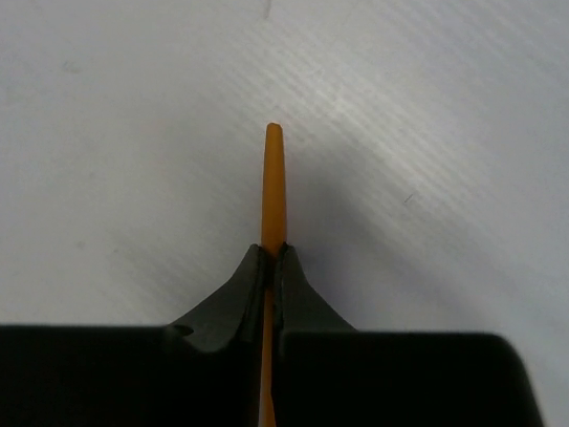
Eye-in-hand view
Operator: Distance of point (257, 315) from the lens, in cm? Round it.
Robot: 9 centimetres
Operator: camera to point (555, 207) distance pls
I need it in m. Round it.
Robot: 0.14 metres
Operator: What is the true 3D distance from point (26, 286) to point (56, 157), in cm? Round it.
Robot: 5 centimetres
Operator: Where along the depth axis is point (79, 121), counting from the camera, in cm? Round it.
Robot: 16 centimetres
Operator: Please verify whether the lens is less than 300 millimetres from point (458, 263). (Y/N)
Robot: Y
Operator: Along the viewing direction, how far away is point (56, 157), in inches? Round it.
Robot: 6 inches
